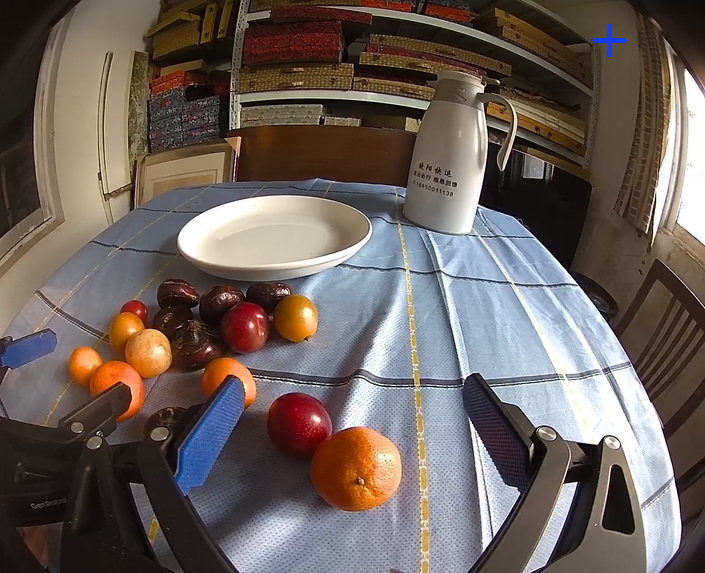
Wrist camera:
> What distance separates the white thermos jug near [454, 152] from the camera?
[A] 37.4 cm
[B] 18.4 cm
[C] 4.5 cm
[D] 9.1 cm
[A] 37.4 cm
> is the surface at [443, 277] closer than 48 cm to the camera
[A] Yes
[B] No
[A] Yes
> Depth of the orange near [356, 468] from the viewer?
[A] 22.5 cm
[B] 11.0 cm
[B] 11.0 cm
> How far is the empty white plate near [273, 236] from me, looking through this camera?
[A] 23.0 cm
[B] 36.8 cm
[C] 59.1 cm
[B] 36.8 cm
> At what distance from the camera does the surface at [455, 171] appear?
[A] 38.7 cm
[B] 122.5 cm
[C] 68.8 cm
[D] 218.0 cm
[A] 38.7 cm
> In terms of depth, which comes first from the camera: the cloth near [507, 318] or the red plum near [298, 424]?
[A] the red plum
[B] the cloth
[A] the red plum
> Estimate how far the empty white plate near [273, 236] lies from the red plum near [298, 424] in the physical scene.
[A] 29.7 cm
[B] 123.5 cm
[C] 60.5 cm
[A] 29.7 cm
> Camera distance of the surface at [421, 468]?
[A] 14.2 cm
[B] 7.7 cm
[A] 14.2 cm
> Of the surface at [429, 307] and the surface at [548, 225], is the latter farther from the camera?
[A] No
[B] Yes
[B] Yes
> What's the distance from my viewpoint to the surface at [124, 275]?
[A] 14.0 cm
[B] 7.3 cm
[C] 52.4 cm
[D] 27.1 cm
[D] 27.1 cm
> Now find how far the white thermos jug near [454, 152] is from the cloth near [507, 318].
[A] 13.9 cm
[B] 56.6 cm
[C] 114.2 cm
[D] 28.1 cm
[D] 28.1 cm
